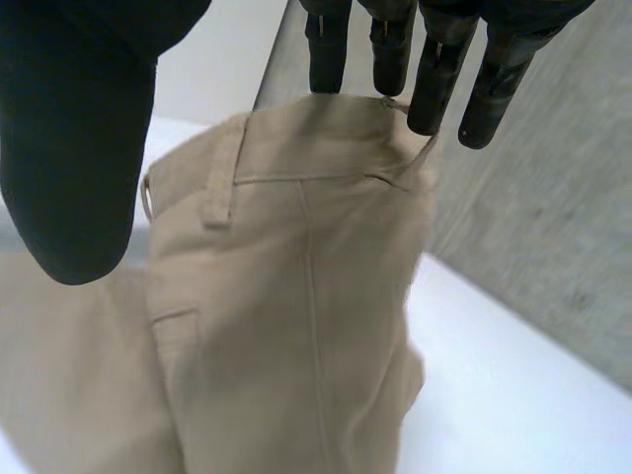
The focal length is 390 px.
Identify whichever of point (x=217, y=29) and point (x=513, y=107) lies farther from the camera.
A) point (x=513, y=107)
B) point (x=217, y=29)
B
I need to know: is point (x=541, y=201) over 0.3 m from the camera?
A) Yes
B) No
A
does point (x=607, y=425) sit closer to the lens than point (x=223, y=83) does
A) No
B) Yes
B
